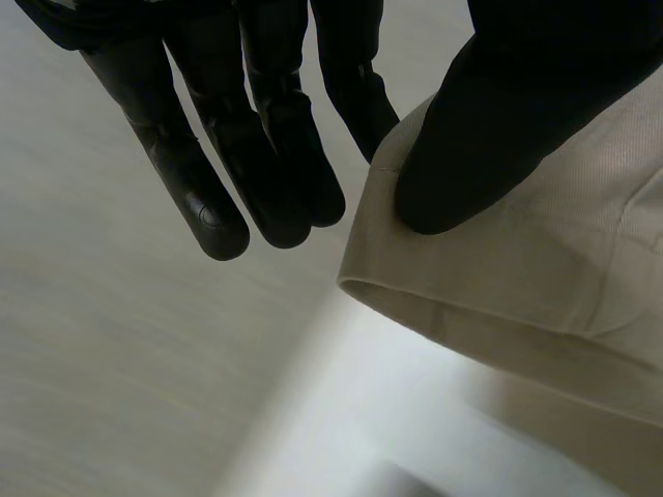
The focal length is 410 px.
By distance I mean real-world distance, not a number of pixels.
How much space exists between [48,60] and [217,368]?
469mm

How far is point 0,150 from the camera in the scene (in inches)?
19.55

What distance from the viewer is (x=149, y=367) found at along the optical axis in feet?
1.84

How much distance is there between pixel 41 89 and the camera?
0.52 metres

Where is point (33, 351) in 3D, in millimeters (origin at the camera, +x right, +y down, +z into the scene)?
(-374, 125, 505)

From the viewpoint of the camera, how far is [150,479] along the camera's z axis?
0.56 metres

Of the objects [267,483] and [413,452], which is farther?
[267,483]

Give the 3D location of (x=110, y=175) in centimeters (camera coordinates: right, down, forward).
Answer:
(-30.1, -10.4, 54.7)

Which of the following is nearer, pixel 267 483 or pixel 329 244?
pixel 267 483

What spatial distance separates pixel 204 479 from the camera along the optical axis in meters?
0.59

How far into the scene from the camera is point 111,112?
0.55 m

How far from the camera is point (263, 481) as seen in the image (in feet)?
1.75

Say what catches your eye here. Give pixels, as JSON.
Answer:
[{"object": "stitched hem", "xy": [466, 322]}]

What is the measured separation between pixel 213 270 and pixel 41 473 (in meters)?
0.33

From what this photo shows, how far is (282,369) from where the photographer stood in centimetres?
64.1

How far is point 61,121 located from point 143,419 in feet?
1.35

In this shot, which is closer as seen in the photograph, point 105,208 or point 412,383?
point 412,383

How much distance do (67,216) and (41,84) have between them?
0.564 ft
